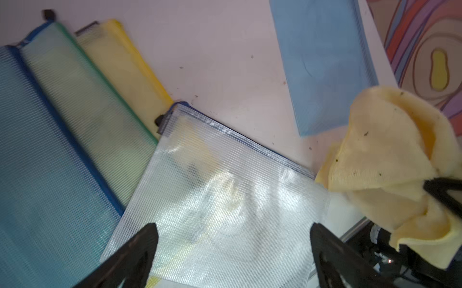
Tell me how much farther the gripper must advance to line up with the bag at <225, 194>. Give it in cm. The bag at <225, 194> lies ahead of the gripper tips, along the gripper axis, by 14 centimeters.
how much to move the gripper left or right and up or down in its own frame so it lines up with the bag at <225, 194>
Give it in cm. To line the gripper up with the bag at <225, 194> in its own frame, it should move 1 centimeter to the left and 11 centimeters down.
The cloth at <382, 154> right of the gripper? Yes.
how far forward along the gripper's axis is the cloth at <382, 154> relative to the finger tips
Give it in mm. Along where the gripper points, the separation between its tips and the cloth at <382, 154> is 127 millimeters.
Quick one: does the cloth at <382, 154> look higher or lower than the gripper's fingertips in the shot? In the shot, the cloth at <382, 154> appears higher than the gripper's fingertips.
